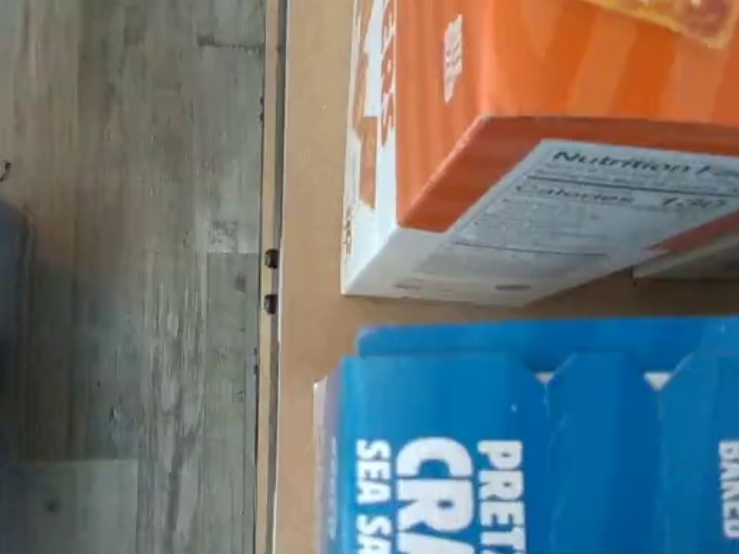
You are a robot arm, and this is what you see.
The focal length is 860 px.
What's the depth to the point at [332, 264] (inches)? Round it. 13in.
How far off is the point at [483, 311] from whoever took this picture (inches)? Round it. 13in.
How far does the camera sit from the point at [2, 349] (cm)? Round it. 100cm.
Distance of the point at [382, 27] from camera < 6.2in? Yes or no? No.
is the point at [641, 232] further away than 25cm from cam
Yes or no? No.
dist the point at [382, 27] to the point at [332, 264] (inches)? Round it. 5in.
